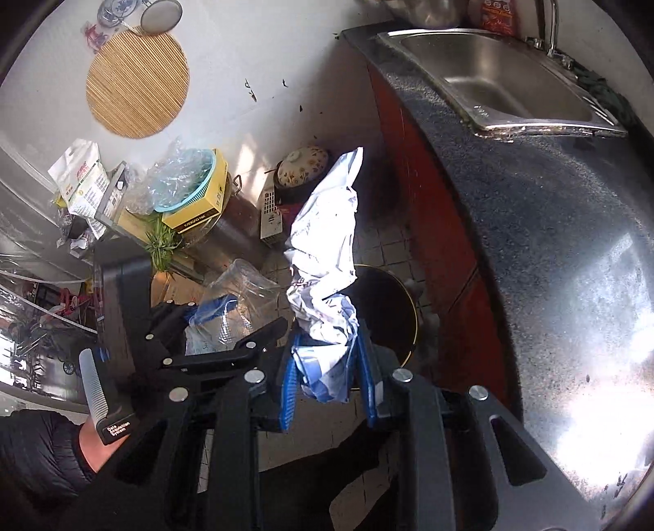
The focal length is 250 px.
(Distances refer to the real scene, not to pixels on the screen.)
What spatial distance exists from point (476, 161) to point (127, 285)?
304 millimetres

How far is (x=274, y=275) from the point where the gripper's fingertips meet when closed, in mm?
1090

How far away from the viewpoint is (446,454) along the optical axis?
0.04 m

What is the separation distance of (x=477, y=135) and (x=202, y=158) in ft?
2.85

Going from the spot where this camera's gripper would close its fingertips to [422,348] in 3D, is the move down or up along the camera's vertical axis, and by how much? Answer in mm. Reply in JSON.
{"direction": "down", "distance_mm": 129}

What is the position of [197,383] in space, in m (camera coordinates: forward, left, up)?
(0.122, 0.079, -0.069)

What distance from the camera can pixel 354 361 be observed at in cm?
10.4

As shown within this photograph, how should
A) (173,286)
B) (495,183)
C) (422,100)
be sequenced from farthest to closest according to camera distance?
(173,286), (422,100), (495,183)

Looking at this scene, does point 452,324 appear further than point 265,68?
No

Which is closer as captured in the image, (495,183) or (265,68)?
(495,183)

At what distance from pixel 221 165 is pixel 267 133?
0.23 m

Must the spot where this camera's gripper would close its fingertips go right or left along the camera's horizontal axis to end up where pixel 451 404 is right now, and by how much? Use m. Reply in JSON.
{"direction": "right", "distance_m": 0.039}

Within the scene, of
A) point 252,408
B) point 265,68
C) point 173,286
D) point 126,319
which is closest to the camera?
point 252,408

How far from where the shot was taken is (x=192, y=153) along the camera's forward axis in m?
0.70

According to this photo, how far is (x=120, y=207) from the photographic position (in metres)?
0.81

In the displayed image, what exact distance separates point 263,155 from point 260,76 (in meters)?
0.39

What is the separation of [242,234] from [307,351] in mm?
1020

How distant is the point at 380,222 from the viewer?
112.6 centimetres

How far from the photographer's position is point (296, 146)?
1.01 meters

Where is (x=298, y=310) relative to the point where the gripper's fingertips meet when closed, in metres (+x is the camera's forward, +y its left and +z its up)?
(-0.019, 0.015, 0.017)

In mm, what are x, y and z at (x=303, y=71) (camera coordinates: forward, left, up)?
(686, 89, 695)

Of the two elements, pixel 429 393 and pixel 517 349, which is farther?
pixel 517 349

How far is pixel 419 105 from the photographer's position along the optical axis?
27.2cm

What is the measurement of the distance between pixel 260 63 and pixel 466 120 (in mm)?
771

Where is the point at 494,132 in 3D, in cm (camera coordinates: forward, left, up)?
(21.5, -19.4, 15.9)

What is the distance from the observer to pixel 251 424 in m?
0.06

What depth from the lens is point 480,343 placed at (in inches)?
12.92
